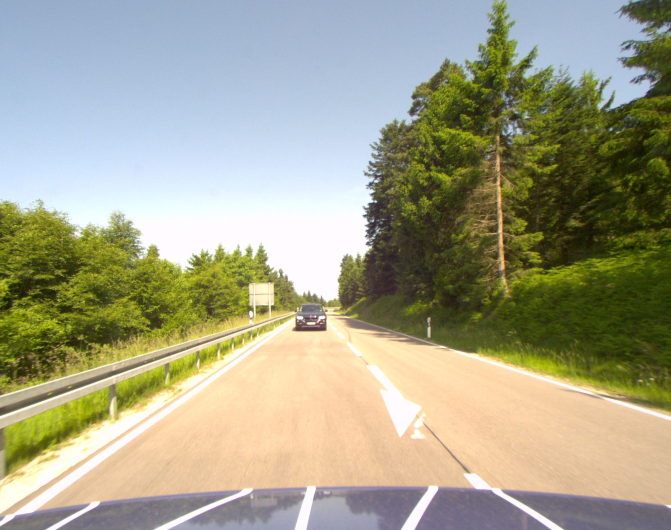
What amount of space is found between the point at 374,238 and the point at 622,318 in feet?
144

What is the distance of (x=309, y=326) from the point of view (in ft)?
70.7

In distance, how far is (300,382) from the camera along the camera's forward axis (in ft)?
25.1

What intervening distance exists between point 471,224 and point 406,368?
11.0 metres

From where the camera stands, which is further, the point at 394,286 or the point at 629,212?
the point at 394,286

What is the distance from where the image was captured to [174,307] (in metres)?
22.6

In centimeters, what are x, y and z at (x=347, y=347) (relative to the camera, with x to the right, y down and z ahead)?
(43, 337, 1429)

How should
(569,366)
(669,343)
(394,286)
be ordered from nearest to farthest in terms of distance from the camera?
(669,343) → (569,366) → (394,286)

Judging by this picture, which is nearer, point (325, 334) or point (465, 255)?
point (465, 255)

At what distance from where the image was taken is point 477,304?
1786 centimetres

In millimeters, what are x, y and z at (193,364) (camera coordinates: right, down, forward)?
(-3690, 2563, 8818)

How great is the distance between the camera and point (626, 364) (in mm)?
9178

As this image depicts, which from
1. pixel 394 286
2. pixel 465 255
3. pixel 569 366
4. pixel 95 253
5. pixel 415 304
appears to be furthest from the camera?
pixel 394 286

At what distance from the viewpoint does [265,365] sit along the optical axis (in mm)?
9868

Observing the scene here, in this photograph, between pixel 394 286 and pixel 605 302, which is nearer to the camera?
pixel 605 302

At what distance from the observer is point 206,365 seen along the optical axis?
9.42 m

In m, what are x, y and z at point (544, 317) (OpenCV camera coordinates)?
(7.41, 1.95, 13.35)

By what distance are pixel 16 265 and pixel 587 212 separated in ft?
96.8

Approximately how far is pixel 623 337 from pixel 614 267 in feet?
19.2

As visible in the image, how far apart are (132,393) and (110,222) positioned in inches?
786

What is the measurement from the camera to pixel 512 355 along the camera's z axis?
11448 millimetres

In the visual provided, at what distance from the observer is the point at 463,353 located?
13.6 metres

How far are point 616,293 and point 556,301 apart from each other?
2230mm
